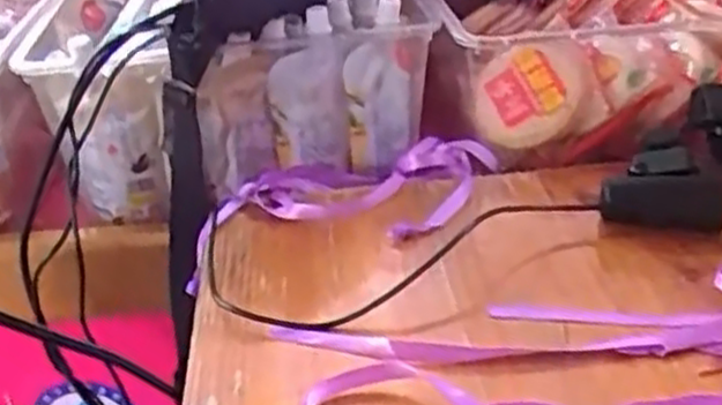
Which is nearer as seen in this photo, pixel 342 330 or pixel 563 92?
pixel 342 330

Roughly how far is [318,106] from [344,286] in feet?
0.606

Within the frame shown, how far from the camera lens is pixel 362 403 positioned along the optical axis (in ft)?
1.360

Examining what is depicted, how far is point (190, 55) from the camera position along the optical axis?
57.8 centimetres

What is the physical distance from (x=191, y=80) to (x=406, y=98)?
0.181m

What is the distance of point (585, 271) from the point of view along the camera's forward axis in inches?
20.13

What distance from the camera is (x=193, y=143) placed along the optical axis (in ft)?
1.927

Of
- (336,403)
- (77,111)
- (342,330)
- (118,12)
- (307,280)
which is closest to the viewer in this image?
(336,403)

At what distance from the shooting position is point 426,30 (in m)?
0.612

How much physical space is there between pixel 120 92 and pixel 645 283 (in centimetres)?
36.8

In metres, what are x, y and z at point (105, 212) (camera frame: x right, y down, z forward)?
(-0.193, 0.008, 0.655)

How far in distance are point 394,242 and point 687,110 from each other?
0.234m

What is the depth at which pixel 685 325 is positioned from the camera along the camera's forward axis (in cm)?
44.2

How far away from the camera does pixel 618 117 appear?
0.624 meters

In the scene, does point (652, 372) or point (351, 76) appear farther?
point (351, 76)

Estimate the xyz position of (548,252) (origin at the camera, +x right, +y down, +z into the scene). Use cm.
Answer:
(11.3, 3.0, 52.6)

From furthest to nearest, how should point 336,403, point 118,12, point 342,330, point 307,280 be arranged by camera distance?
point 118,12
point 307,280
point 342,330
point 336,403

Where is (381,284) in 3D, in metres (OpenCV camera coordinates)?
(0.012, 0.046, 0.490)

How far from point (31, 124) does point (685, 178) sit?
0.488 m

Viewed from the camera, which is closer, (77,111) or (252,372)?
(252,372)

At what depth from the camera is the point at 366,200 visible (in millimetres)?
583

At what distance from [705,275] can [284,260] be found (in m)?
0.243

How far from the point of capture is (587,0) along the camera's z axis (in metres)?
0.802
